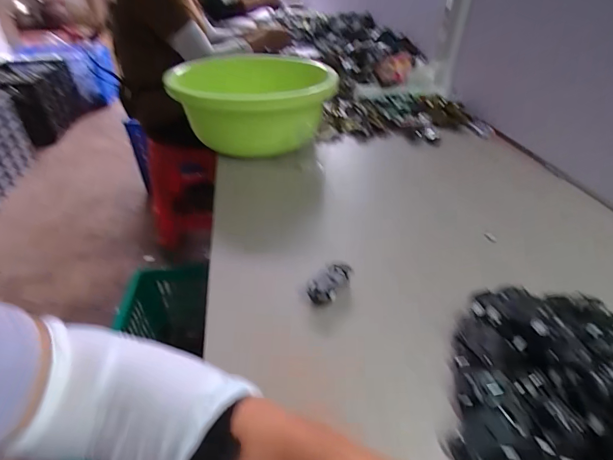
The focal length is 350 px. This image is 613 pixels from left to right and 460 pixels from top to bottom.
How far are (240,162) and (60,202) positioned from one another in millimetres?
1679

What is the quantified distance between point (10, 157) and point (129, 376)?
222.9cm

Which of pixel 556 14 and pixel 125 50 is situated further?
pixel 125 50

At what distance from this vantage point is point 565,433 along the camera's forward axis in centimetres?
26.1

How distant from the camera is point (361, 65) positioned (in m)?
1.017

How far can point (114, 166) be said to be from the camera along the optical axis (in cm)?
212.5

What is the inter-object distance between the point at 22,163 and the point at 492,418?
2.446 metres

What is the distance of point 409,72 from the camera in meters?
0.892

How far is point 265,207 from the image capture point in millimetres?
767

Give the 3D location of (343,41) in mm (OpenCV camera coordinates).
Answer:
(129, -656, 1222)

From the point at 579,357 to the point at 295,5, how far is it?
2120 millimetres

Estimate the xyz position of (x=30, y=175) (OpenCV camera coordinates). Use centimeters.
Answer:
(-157.0, -31.1, 199.0)

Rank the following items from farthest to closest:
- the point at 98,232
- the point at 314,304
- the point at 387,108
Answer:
the point at 98,232 → the point at 387,108 → the point at 314,304

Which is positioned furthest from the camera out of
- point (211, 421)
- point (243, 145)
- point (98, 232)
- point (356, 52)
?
point (98, 232)

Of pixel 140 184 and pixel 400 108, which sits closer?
pixel 400 108

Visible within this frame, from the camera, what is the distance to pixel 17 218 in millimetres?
1781

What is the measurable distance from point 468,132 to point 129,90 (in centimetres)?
106.4

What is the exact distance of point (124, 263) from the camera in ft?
5.054

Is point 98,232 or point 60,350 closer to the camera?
point 60,350

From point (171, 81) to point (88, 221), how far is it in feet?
4.820

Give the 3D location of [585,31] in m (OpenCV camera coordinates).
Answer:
(0.706, -0.502, 0.885)

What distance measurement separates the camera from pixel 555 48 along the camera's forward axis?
0.928 m

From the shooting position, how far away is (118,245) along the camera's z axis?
163.2 cm
